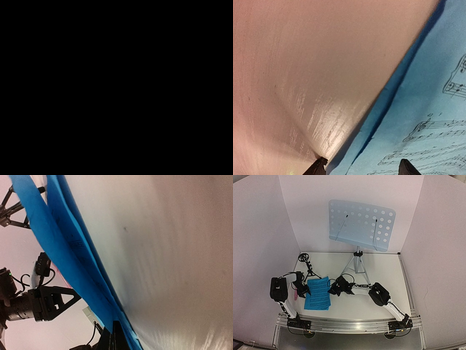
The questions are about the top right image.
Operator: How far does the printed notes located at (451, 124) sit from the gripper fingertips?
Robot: Close to 7.1cm.
